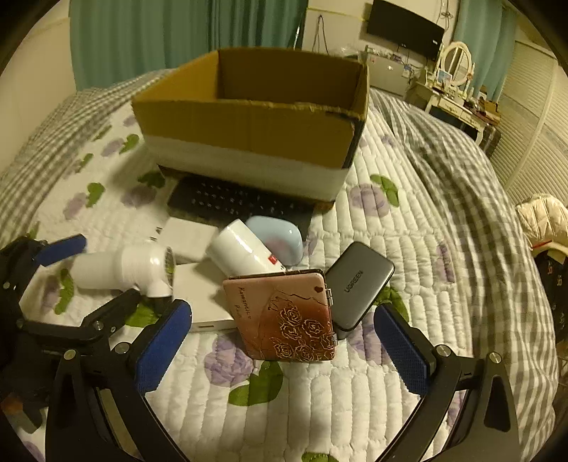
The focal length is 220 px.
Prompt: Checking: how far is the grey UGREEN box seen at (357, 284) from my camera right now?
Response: approx. 0.148 m

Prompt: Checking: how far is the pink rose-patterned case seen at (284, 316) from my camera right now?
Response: approx. 0.131 m

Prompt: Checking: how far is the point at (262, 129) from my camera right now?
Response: approx. 0.145 m

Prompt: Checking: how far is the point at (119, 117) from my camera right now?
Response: approx. 0.294 m

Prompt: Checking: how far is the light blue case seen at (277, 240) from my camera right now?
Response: approx. 0.183 m

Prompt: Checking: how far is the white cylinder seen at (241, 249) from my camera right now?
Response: approx. 0.147 m

